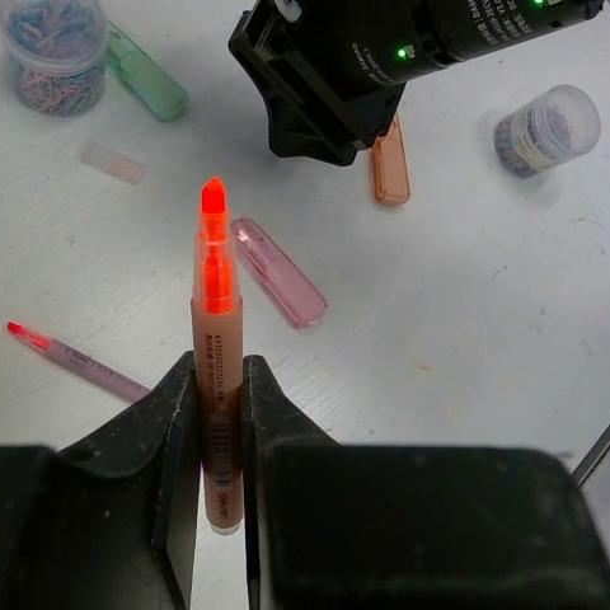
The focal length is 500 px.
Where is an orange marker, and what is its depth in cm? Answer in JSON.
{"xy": [217, 301], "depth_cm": 10.2}
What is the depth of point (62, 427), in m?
0.281
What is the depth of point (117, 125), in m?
0.328
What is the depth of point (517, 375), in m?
0.386
